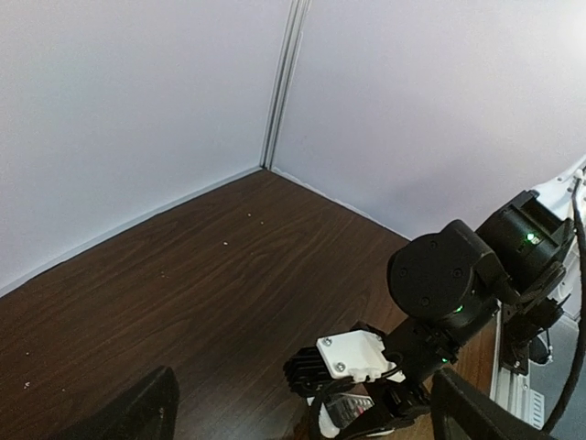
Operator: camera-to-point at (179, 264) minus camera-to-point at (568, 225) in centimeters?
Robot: 30.0 centimeters
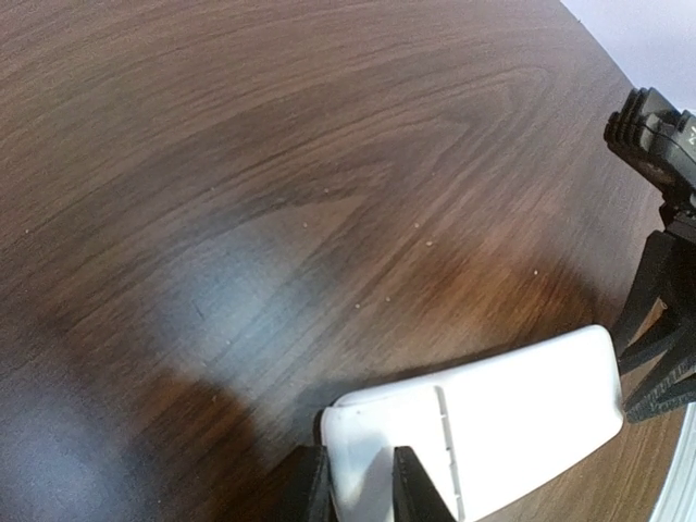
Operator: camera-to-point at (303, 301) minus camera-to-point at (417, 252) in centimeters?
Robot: -2.1 centimeters
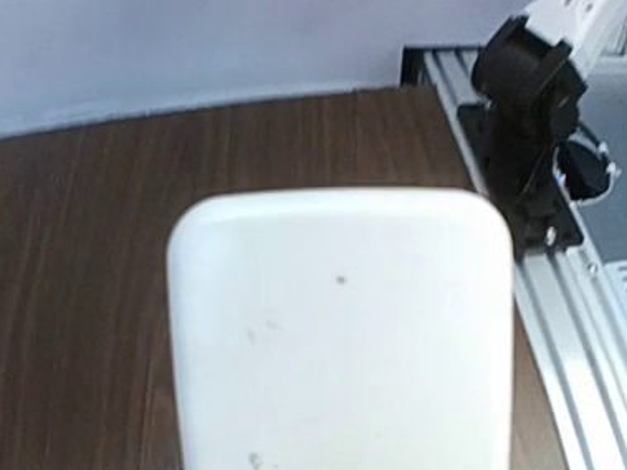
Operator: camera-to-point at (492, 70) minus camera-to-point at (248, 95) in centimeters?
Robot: -24.1 centimeters
